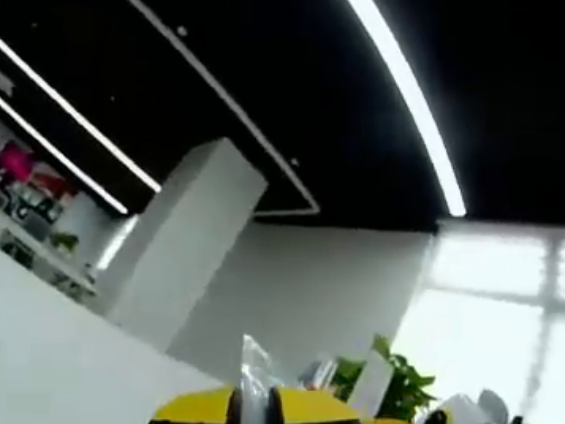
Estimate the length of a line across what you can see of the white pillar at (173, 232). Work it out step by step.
Real size ≈ 85.3 cm
Edge pixels: (144, 213), (219, 263)
Size in pixels = sqrt((219 - 144)^2 + (263 - 213)^2) = 90 px
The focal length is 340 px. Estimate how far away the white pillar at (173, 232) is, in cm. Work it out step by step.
Depth = focal length * real size / size in pixels = 340 * 85.3 / 90 = 322.2 cm
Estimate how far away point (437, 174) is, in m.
2.06
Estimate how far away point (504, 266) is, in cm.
200.8
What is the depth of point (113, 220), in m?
4.80
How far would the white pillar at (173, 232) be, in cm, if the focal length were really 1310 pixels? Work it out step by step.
Depth = focal length * real size / size in pixels = 1310 * 85.3 / 90 = 1241.6 cm
